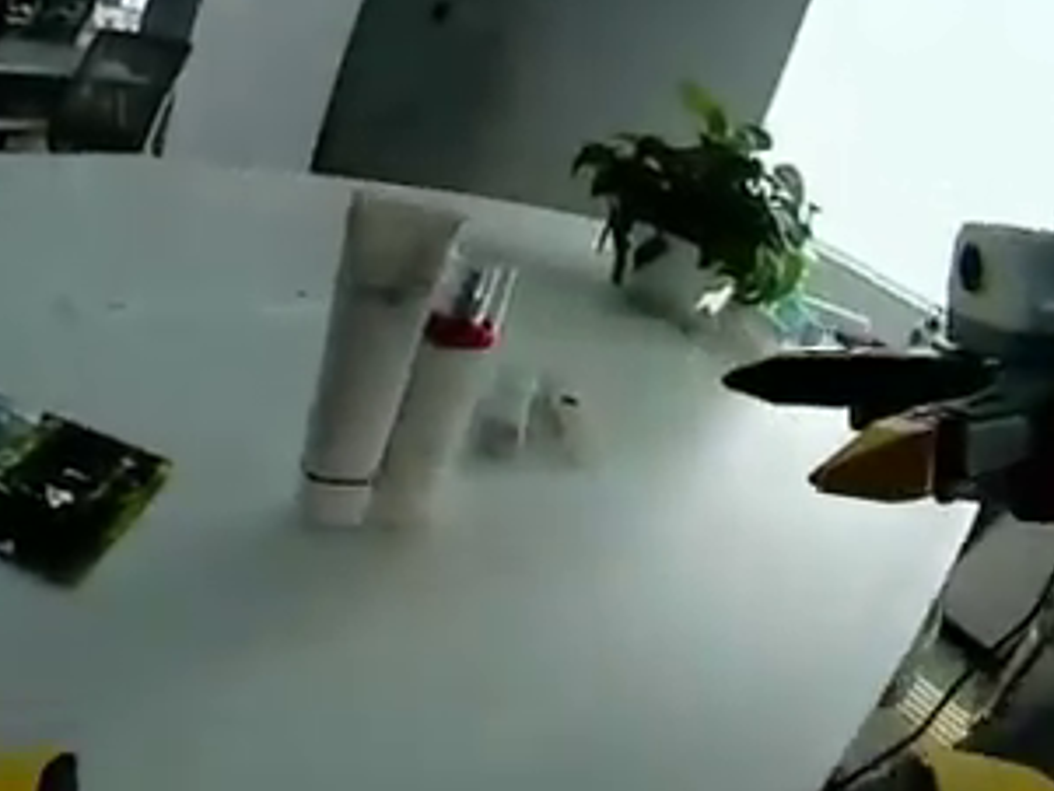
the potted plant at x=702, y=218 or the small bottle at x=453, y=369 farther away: potted plant
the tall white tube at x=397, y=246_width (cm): 4.4
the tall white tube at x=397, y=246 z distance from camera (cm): 34.1
